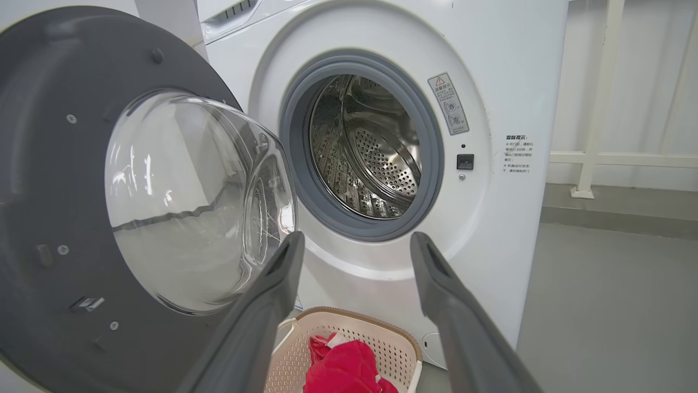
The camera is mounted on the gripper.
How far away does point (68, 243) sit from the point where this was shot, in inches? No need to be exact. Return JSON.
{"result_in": 8}
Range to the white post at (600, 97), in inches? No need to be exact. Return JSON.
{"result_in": 31}
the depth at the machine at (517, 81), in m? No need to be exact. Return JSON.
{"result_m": 0.28}
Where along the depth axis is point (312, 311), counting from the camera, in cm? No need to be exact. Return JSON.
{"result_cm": 58}
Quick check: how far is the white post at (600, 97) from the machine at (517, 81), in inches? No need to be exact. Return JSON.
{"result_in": 32}
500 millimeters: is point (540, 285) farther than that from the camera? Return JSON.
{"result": true}
